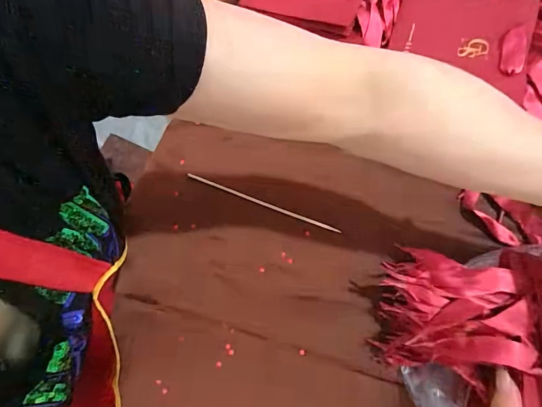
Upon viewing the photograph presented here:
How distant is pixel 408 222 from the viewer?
1.360 feet

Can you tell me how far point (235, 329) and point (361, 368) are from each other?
0.142 meters

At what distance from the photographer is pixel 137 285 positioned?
1.298 ft

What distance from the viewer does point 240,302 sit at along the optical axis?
1.321 feet

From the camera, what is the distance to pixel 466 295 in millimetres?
317

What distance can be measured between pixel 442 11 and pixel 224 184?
0.331 meters

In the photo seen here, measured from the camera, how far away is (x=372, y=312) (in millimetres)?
391

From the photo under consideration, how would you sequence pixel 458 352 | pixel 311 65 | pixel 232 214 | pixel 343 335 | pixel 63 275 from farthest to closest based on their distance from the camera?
pixel 232 214 > pixel 343 335 > pixel 458 352 > pixel 63 275 > pixel 311 65

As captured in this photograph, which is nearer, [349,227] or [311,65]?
[311,65]

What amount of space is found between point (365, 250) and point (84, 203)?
304 mm

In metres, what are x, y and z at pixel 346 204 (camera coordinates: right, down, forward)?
(0.090, 0.001, 0.424)

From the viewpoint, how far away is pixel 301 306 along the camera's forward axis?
39.8cm

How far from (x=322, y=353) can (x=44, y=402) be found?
0.266 metres

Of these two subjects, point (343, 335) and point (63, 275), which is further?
point (343, 335)

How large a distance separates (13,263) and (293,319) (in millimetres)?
282

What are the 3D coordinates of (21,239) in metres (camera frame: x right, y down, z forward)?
(-0.134, 0.019, 0.186)

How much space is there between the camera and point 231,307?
40.0 cm

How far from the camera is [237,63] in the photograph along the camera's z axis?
0.177m

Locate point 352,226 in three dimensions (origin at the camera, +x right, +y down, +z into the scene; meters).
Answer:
(0.095, 0.027, 0.419)

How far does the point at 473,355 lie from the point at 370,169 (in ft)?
0.761

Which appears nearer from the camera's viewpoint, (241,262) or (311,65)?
(311,65)

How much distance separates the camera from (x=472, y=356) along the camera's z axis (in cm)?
28.9

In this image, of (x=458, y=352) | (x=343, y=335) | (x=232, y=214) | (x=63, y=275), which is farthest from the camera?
(x=232, y=214)
